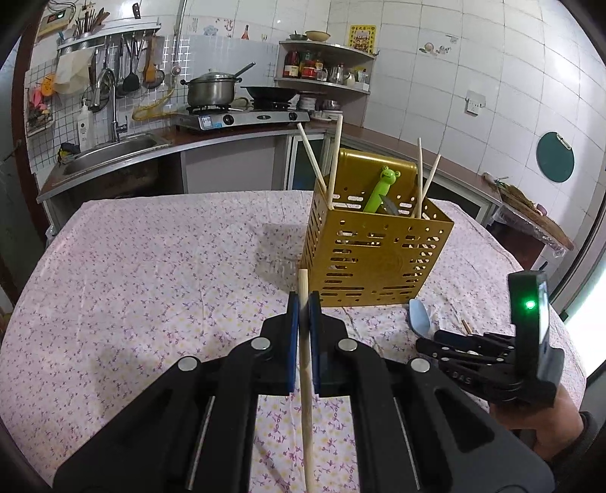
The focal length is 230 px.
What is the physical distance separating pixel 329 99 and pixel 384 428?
2090mm

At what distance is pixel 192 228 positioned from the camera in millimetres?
345

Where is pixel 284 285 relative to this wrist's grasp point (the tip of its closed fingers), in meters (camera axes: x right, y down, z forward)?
(-0.023, 0.018, 0.157)

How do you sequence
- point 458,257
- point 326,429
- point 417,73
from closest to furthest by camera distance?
point 326,429 → point 458,257 → point 417,73

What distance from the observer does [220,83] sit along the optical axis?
0.863m

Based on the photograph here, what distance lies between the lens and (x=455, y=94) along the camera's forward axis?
3.642 feet

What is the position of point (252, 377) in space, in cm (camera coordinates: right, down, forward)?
(-1.5, 4.1, 6.1)

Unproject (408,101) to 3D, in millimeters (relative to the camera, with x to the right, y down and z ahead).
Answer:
(780, -1042, 1374)

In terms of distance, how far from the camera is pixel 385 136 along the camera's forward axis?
1508 mm

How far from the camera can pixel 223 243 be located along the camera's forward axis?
12.98 inches

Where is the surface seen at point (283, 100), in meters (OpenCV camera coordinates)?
(-0.116, -0.834, 1.192)

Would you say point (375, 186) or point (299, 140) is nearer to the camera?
point (375, 186)

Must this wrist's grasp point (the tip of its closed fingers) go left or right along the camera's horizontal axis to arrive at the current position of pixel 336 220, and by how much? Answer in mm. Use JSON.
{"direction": "right", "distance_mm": 29}

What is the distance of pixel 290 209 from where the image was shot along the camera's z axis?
43.9 centimetres

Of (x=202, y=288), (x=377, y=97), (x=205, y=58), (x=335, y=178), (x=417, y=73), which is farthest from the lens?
(x=377, y=97)

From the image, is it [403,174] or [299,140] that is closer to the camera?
[403,174]

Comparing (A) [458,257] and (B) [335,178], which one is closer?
(B) [335,178]

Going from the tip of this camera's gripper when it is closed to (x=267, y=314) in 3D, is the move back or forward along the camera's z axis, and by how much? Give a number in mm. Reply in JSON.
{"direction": "forward", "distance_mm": 116}

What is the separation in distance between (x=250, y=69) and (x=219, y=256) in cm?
159.1

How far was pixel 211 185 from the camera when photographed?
3.293ft

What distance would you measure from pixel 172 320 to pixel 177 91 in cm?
139.3

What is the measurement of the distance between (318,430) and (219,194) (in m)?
0.437

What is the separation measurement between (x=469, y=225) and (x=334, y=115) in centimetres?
152.7

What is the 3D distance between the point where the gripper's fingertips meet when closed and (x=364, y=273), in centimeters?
13.3

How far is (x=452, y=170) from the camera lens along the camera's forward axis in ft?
3.466

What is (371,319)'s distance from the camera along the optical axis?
0.851 ft

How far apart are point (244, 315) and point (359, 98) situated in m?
1.929
